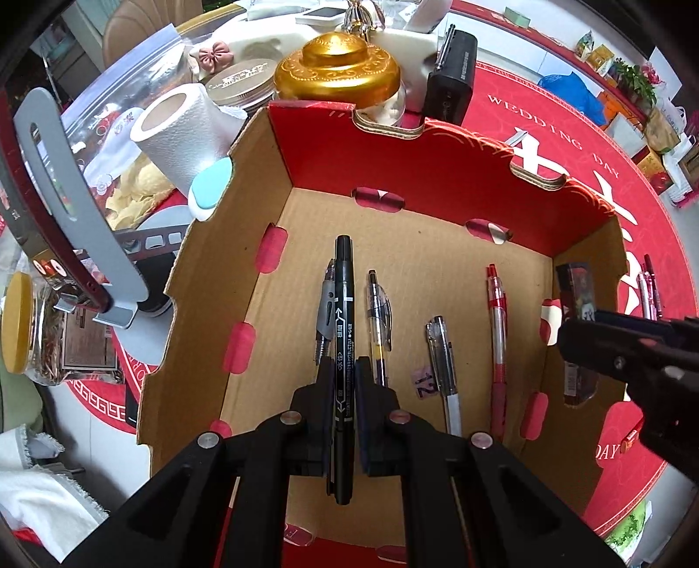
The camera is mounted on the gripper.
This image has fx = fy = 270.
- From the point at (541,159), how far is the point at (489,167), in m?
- approx 0.179 m
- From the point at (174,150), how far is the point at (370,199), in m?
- approx 0.152 m
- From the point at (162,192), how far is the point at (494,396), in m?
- approx 0.335 m
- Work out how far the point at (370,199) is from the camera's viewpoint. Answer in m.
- About 0.197 m from the camera.
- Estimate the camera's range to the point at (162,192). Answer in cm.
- Roughly 20.6 cm.
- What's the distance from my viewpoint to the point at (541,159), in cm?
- Estimated at 20.8 cm.
